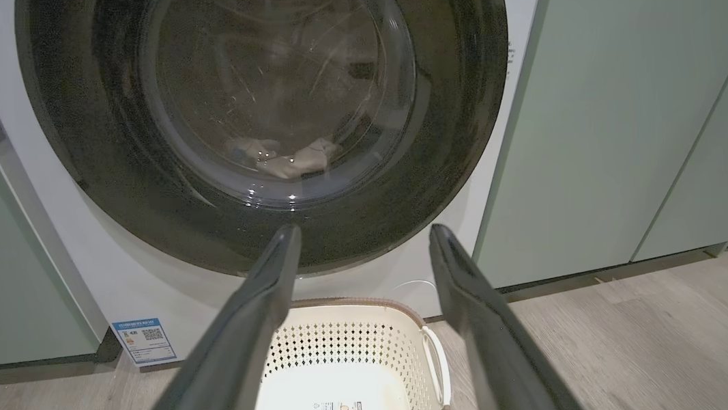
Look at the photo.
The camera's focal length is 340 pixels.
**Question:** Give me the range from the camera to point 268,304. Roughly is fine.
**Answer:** 8cm.

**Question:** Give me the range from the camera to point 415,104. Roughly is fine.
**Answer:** 39cm.

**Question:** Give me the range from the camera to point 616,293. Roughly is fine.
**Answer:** 79cm.

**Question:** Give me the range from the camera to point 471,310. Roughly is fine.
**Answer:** 7cm.

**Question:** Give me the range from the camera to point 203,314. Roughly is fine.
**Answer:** 54cm.

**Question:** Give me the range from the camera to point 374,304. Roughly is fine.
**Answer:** 55cm.

